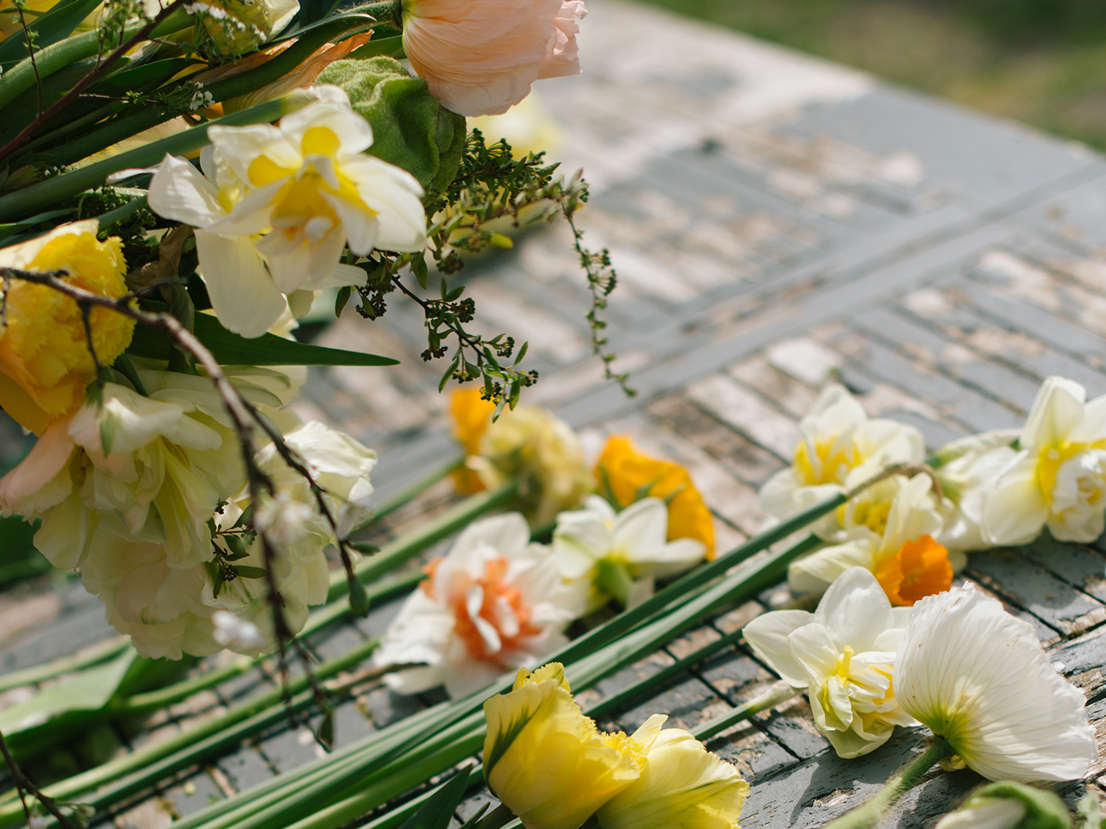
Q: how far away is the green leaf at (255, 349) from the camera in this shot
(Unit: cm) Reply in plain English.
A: Around 47.5 cm.
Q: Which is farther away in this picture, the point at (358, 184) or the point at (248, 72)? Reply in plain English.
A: Looks like the point at (248, 72).
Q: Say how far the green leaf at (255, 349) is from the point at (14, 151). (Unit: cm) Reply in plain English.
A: About 11.0 cm apart.
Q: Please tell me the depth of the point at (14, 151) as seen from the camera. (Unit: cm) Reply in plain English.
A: About 48.0 cm.
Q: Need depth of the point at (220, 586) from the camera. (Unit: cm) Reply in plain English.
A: Roughly 46.7 cm.
